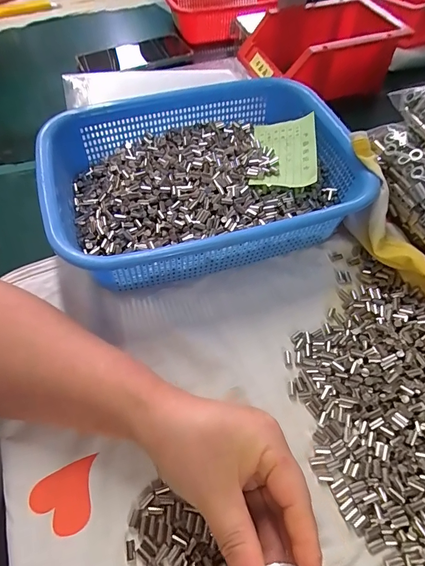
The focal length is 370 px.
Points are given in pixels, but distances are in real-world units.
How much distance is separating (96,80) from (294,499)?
0.500 meters

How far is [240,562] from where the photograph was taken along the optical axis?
18.3 centimetres

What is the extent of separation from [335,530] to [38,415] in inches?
8.41

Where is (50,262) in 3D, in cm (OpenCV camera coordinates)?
(-15.3, -1.9, 34.8)

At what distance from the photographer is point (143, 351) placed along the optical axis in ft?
1.003

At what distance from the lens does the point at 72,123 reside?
37.1 cm

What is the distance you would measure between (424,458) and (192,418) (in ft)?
0.542

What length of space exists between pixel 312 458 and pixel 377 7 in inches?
22.76

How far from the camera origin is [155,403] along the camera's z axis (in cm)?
22.0

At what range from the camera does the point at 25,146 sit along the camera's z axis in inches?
17.43

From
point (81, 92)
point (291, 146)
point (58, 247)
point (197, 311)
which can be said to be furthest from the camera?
point (81, 92)

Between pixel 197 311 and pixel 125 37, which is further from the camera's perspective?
pixel 125 37

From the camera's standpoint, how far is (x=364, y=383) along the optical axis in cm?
29.0

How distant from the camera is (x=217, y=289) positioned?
0.345 metres

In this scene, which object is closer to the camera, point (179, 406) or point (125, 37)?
point (179, 406)

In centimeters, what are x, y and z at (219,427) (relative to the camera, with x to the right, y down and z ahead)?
(0.4, 8.2, 20.9)

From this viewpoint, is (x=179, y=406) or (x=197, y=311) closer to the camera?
(x=179, y=406)

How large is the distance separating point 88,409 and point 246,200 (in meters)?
0.231

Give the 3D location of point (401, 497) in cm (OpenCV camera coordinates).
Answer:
(12.6, 14.3, 25.1)

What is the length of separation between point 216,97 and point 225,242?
20.9cm

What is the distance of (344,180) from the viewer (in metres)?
0.365

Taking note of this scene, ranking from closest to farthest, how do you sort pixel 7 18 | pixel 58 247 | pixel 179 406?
pixel 179 406
pixel 58 247
pixel 7 18

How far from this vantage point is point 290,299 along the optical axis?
0.342 meters
